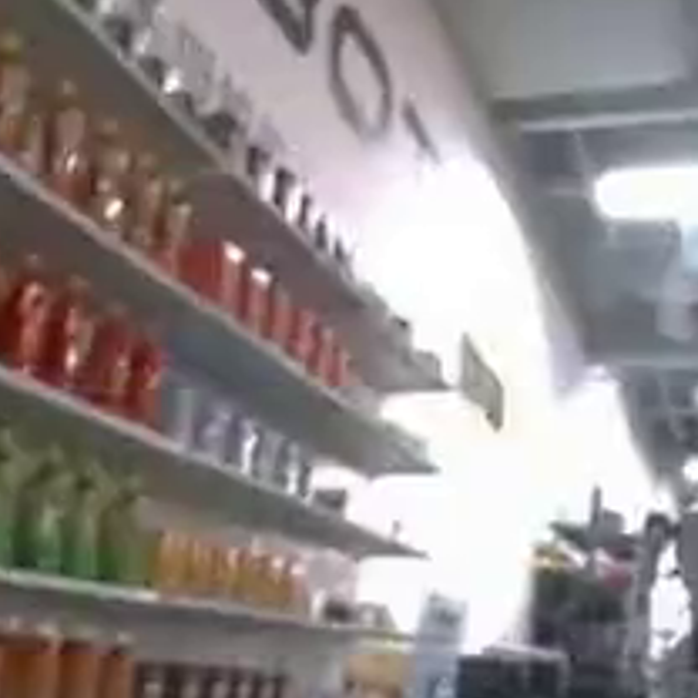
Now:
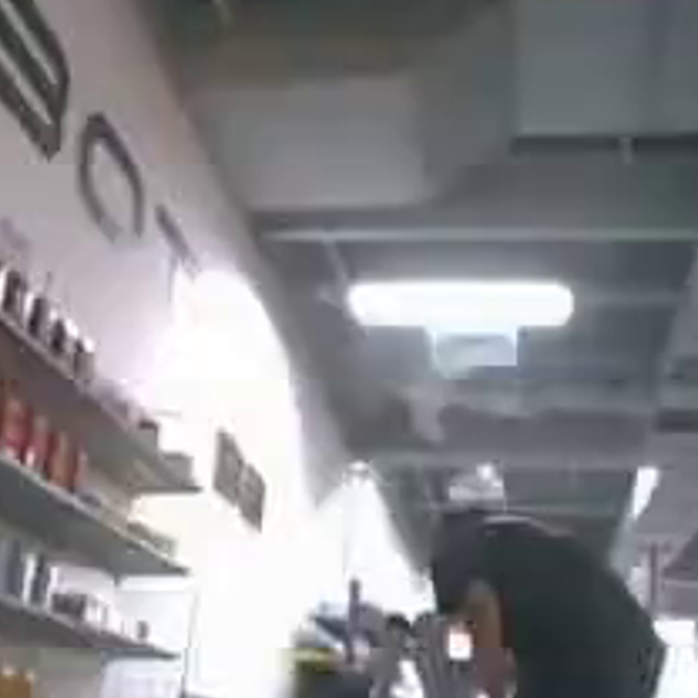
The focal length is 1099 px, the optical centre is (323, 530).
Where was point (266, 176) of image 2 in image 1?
[513, 62]
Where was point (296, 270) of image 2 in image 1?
[536, 163]
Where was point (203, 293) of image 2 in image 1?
[446, 189]
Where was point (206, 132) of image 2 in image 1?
[453, 20]
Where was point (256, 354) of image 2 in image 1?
[499, 252]
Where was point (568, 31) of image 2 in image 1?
out of view
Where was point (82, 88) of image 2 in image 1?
out of view
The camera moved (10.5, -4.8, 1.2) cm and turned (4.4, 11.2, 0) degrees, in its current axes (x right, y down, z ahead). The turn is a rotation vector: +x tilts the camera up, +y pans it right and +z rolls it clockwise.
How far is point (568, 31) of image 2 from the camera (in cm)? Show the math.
Same point in image 1: out of view, so can't triangulate
Depth: about 316.8 cm
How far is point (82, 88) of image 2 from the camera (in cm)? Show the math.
Same point in image 1: out of view, so can't triangulate
Depth: about 291.5 cm
